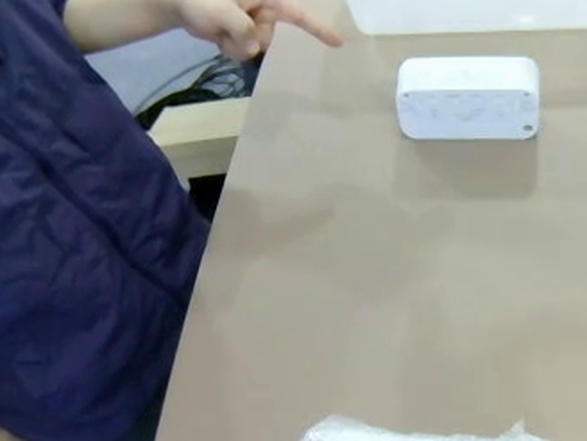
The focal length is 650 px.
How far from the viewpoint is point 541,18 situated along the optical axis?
68.8 cm

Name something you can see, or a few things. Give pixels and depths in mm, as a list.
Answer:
- unwrapped clock [469,99]: 585 mm

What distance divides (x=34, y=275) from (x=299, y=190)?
26.7cm

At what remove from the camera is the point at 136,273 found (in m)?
0.670

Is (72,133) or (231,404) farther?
(72,133)

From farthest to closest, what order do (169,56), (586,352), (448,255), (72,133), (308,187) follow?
(169,56) → (308,187) → (72,133) → (448,255) → (586,352)

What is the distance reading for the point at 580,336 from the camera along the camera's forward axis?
0.474m

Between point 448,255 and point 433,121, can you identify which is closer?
point 448,255

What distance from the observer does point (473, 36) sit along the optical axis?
2.390 ft

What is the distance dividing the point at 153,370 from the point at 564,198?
0.462 meters

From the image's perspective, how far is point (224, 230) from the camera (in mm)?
642

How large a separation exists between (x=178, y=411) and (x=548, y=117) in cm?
45.7

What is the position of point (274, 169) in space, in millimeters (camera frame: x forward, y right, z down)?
(676, -20, -53)

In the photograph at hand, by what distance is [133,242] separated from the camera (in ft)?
2.184

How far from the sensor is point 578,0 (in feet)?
2.140

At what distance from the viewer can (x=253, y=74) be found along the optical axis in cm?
208.9

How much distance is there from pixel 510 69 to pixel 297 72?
0.273 metres

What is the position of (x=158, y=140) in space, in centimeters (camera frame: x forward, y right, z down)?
(182.7, -38.7, -23.0)
